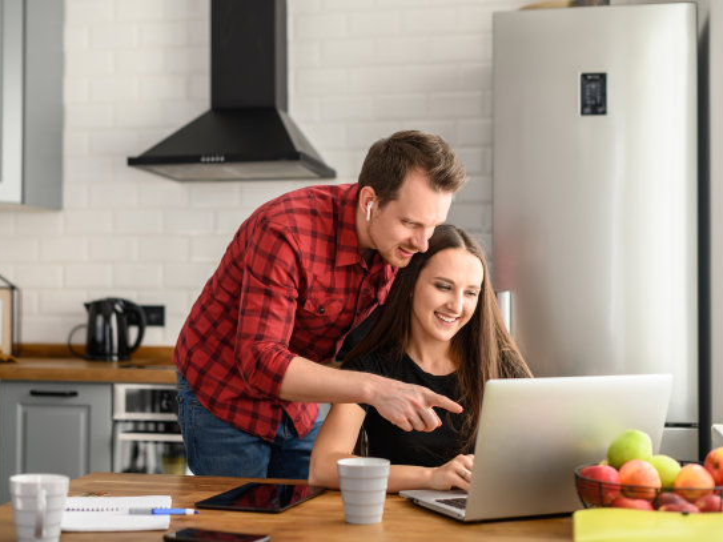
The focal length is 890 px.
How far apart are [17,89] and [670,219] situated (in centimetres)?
252

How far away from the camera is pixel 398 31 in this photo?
354cm

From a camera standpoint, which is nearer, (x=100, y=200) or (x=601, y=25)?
(x=601, y=25)

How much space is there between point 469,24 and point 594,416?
247 centimetres

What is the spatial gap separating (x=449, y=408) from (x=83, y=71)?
2961 millimetres

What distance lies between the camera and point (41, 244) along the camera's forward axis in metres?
3.79

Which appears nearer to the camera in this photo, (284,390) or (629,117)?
(284,390)

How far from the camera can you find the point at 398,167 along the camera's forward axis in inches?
68.9

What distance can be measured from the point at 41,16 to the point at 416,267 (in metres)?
2.37

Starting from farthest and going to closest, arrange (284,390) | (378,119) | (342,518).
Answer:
(378,119)
(284,390)
(342,518)

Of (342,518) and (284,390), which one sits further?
(284,390)

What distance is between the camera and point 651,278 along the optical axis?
9.08ft

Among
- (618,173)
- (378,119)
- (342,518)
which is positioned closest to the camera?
(342,518)

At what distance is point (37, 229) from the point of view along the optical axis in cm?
380

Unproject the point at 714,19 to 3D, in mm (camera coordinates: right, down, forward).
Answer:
(1067, -761, 2700)

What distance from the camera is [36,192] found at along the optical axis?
3604mm

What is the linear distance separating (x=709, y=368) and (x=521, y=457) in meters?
1.72

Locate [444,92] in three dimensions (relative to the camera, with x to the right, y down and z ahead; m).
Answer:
(0.32, -0.70, 3.50)

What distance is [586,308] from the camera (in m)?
2.79

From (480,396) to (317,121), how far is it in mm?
1872

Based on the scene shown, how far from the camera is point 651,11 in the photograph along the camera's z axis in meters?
2.82

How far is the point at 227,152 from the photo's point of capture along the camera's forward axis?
3.25 metres

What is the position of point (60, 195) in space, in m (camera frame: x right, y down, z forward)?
(-1.28, -0.32, 3.77)
